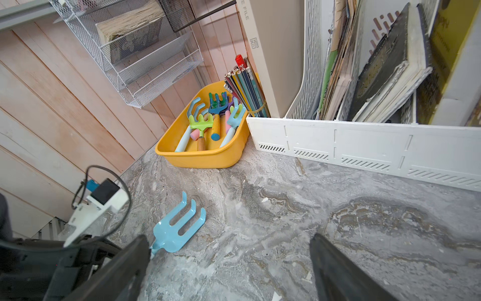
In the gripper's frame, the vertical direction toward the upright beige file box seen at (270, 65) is up.
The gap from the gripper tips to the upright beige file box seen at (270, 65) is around 26 cm.
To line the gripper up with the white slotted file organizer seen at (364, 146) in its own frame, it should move 20 cm right and 2 cm down.
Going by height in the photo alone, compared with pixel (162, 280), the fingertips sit higher.
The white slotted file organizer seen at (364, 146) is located 26 cm from the end effector's fingertips.
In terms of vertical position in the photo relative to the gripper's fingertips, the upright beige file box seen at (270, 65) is further up.
